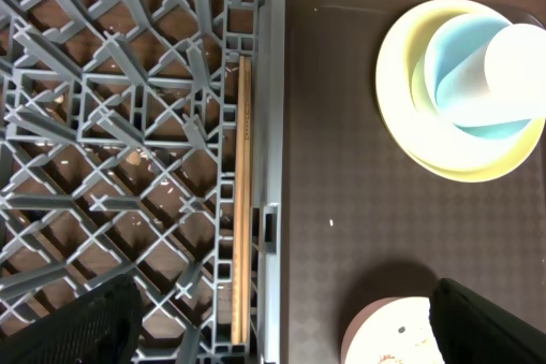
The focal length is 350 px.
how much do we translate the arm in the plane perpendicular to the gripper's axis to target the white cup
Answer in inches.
right 6.7in; up 0.5in
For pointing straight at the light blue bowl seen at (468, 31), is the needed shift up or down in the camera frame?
up
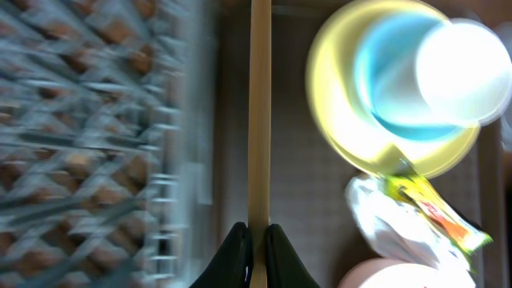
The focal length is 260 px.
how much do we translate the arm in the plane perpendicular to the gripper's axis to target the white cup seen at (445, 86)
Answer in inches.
right 5.3in; up 1.1in
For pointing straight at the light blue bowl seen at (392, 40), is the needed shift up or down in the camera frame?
up
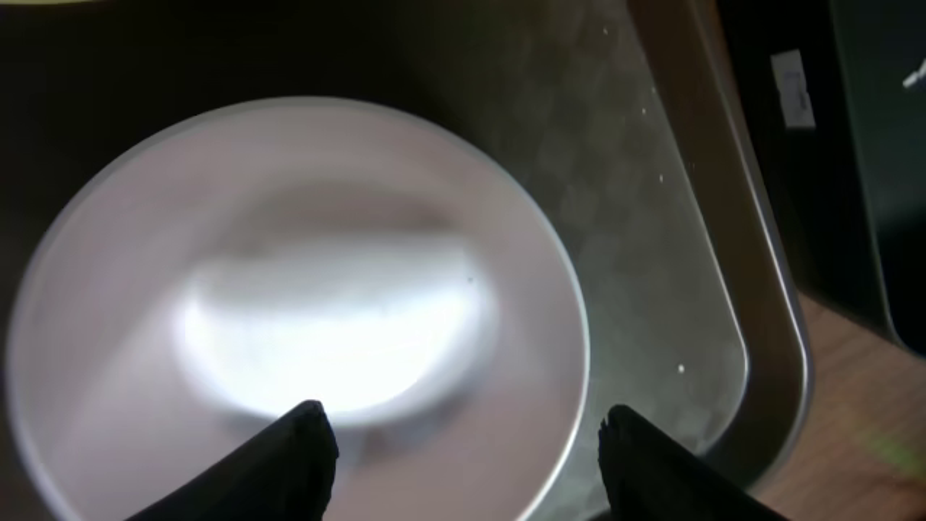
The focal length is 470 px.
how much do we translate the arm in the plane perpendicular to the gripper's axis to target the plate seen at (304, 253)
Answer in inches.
left 1.8in; up 0.6in
